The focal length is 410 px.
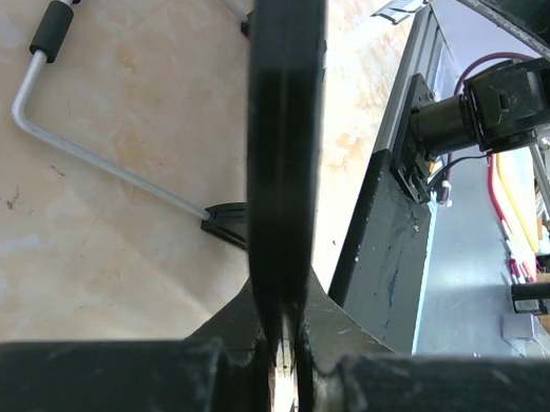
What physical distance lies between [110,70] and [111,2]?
3.8cm

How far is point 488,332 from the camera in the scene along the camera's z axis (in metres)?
0.593

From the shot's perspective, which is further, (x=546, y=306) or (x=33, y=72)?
(x=546, y=306)

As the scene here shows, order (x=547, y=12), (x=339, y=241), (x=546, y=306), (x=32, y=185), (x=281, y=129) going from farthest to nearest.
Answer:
1. (x=546, y=306)
2. (x=339, y=241)
3. (x=547, y=12)
4. (x=32, y=185)
5. (x=281, y=129)

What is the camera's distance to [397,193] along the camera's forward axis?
43.7cm

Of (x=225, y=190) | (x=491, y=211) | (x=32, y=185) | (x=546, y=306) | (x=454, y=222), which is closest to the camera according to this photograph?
(x=32, y=185)

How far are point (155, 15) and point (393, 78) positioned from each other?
348mm

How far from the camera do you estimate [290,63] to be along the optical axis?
0.053 metres

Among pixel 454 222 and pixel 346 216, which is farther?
pixel 454 222

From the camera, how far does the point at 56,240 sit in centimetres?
17.0

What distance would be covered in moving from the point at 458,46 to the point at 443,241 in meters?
0.411

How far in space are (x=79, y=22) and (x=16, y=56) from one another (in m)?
0.038

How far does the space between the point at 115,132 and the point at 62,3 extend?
2.37 inches

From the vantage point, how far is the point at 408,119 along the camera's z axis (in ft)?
1.592

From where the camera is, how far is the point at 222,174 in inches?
9.84

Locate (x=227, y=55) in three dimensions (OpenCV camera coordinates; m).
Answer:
(-0.031, -0.099, 0.274)

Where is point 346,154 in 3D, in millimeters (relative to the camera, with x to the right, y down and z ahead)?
(66, -47, 377)

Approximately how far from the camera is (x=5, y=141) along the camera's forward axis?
0.163m

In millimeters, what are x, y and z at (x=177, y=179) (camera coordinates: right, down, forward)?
(-52, -14, 224)

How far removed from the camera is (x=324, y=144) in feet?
1.147

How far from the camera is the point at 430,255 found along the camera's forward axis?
1.553 ft

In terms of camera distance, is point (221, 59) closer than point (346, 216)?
Yes

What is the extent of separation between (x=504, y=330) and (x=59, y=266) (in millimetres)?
699
